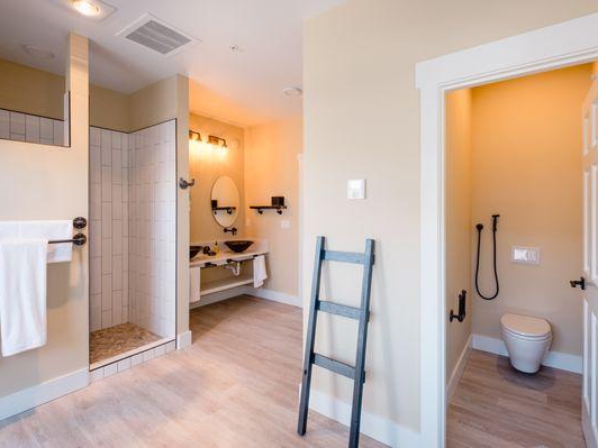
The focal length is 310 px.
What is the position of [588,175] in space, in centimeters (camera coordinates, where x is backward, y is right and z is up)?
(-174, 173, 29)

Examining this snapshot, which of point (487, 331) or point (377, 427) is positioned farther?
point (487, 331)

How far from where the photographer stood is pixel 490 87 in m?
2.81

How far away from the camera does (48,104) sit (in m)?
3.03

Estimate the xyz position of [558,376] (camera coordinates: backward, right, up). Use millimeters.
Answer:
(-2416, 2132, -1256)

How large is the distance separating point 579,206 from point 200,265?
3685 millimetres

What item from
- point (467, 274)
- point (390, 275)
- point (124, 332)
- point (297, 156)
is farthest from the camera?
point (297, 156)

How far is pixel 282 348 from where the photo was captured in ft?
10.2

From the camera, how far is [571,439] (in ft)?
5.68

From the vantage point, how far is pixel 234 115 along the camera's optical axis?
14.3 ft

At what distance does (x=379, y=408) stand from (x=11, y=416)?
95.2 inches

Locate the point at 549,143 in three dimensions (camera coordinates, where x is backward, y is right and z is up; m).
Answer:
(-2.56, 2.17, 0.70)

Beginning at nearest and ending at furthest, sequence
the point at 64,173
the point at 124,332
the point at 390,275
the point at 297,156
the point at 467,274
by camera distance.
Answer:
the point at 390,275 → the point at 64,173 → the point at 467,274 → the point at 124,332 → the point at 297,156

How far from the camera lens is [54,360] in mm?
2350

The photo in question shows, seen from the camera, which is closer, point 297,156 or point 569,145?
point 569,145

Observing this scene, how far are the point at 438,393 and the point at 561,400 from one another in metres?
1.32

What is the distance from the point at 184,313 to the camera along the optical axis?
3.15 m

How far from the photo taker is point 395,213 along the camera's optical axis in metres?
1.72

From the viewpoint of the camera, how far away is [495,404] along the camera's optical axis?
209 cm

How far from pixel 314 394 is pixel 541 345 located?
179 cm

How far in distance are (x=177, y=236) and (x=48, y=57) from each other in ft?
6.01

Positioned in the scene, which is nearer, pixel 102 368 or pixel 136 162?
pixel 102 368

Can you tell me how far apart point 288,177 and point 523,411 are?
3.56 metres
